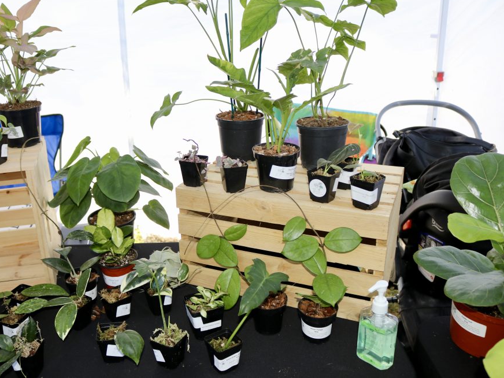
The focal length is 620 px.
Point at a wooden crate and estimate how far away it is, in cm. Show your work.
Location: (272, 228)
Edges: (180, 219), (395, 243)
Apparent size = √((395 − 180)² + (243 − 219)²) = 216 px
True size ≈ 45.8 cm
Depth = focal length × true size / apparent size = 620 × 45.8 / 216 = 131.5 cm
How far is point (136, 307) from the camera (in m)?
1.368
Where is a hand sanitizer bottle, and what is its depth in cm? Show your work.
Location: (377, 331)
Edges: (377, 368), (378, 281)
Apparent size = √((378 − 377)² + (368 − 281)²) = 87 px
True size ≈ 16.2 cm
Depth = focal length × true size / apparent size = 620 × 16.2 / 87 = 115.4 cm
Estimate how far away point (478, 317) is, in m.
1.100
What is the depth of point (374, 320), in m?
1.145
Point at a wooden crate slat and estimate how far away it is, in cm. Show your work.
Location: (276, 243)
Edges: (178, 223), (384, 260)
Apparent size = √((384 − 178)² + (260 − 223)²) = 209 px
True size ≈ 44.5 cm
Depth = focal length × true size / apparent size = 620 × 44.5 / 209 = 132.0 cm
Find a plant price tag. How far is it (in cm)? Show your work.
Location: (468, 323)
Edges: (452, 310), (485, 334)
Apparent size = √((485 − 452)² + (334 − 310)²) = 41 px
True size ≈ 7.5 cm
Depth = focal length × true size / apparent size = 620 × 7.5 / 41 = 113.4 cm
